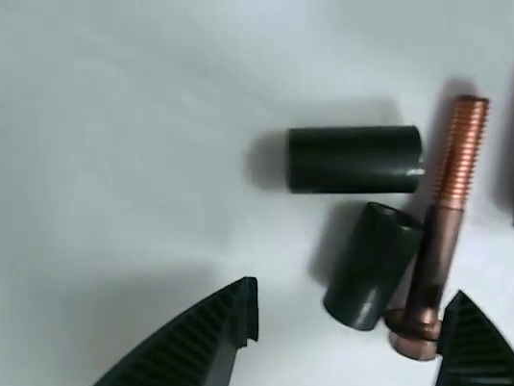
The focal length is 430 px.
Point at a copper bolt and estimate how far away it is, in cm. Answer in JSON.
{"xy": [413, 324], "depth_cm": 12.7}
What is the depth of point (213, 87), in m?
0.114
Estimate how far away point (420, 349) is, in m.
0.127
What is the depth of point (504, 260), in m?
0.124
